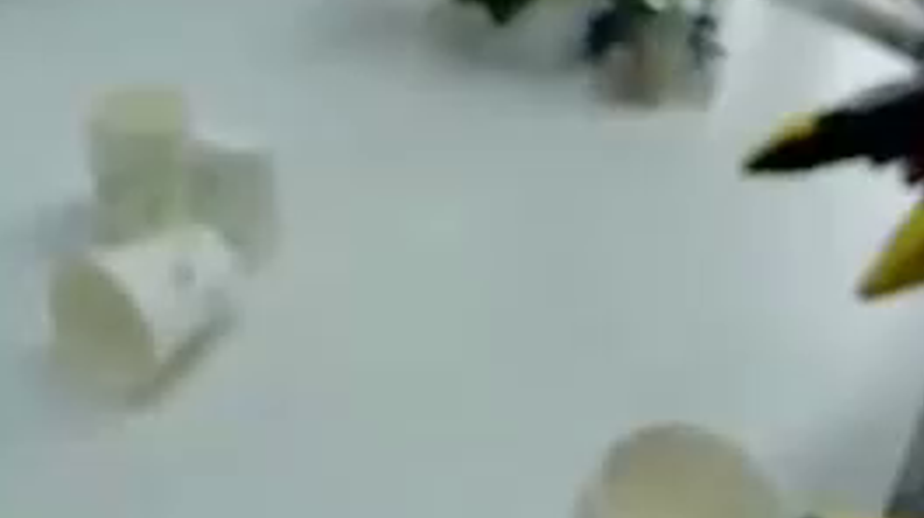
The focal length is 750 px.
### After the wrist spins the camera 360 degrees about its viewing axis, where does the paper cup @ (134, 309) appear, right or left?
left

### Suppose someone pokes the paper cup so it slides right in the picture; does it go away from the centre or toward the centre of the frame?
toward the centre

